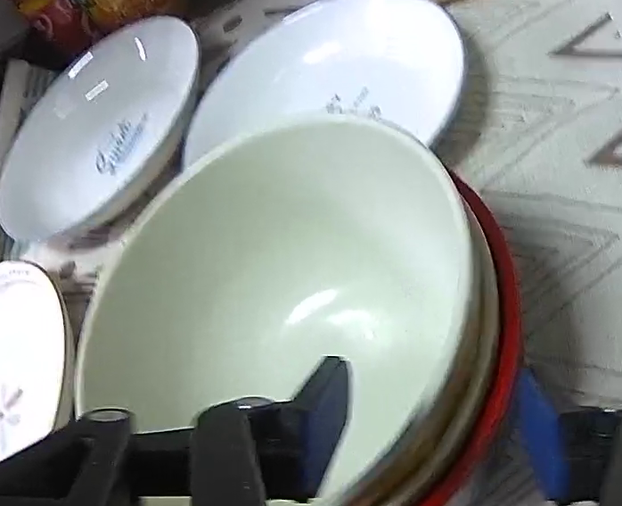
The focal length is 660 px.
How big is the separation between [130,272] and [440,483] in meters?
0.147

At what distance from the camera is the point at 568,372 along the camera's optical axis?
0.803 feet

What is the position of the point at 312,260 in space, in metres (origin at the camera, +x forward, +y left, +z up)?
(0.245, 0.000, -0.003)

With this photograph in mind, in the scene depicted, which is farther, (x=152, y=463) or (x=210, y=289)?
(x=210, y=289)

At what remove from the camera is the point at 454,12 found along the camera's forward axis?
1.227 feet

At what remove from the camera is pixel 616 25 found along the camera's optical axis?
317mm

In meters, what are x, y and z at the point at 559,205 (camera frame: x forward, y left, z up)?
(0.280, -0.109, 0.021)

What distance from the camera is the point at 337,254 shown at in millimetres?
239

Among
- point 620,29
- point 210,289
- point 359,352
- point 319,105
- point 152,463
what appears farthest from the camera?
point 319,105

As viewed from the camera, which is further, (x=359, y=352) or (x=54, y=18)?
(x=54, y=18)

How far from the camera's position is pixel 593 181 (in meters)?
0.276

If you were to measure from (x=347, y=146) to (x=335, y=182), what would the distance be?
0.77 inches

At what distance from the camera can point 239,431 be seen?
8.9 cm

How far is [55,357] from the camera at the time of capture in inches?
15.22

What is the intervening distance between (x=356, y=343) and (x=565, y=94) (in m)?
0.174

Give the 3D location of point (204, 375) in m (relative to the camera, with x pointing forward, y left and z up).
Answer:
(0.239, 0.040, -0.044)

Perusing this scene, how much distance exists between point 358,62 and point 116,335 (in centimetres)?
22.8

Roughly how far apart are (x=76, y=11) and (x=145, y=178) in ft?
0.769

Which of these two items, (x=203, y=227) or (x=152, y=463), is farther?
(x=203, y=227)

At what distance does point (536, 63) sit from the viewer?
327 mm

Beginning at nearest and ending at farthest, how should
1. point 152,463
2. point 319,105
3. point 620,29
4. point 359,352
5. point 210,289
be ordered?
1. point 152,463
2. point 359,352
3. point 210,289
4. point 620,29
5. point 319,105

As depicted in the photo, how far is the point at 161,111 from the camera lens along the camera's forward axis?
1.548ft

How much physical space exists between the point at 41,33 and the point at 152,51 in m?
0.146
